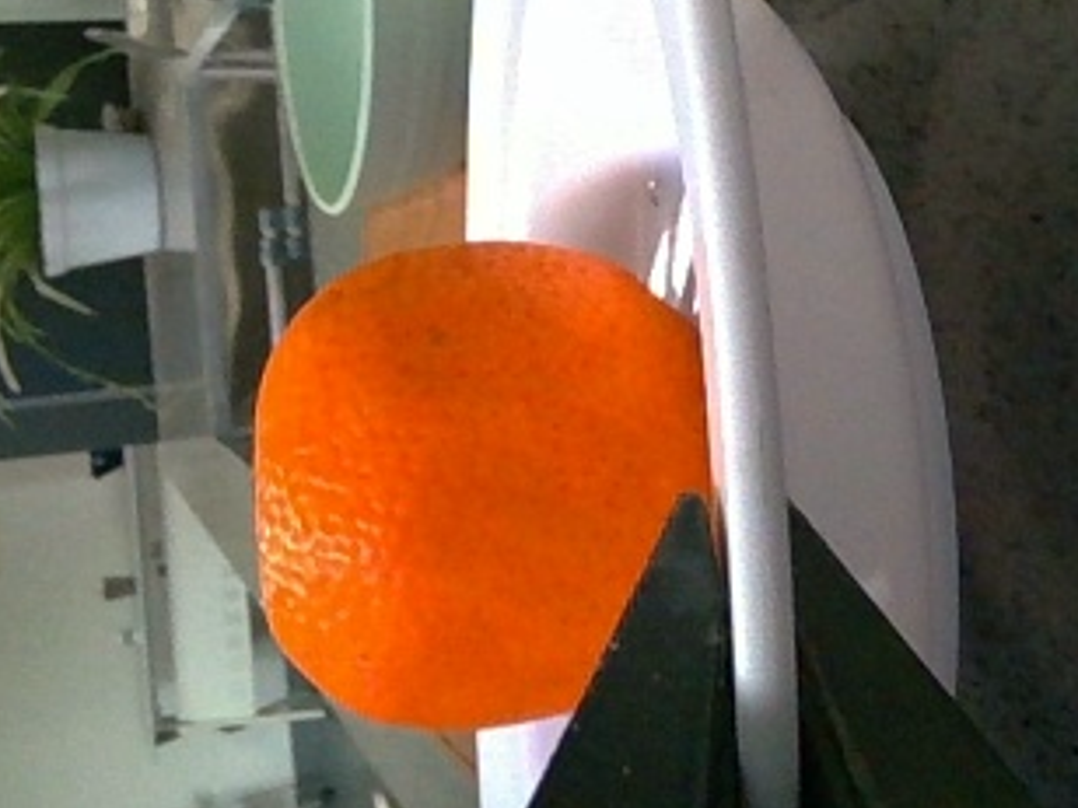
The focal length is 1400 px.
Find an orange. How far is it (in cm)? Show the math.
Position in the image: (484, 407)
Opposite edges: (483, 243), (483, 725)
Span in the image = 725 - 243 = 482 px
Physical span ~ 5.9 cm
Distance from the camera = focal length * physical span / span in the image = 1400 * 5.9 / 482 = 17.1 cm
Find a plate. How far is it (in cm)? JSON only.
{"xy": [726, 162], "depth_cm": 8.5}
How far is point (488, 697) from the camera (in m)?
0.162
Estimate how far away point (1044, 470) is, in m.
0.201
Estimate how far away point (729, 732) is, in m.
0.078
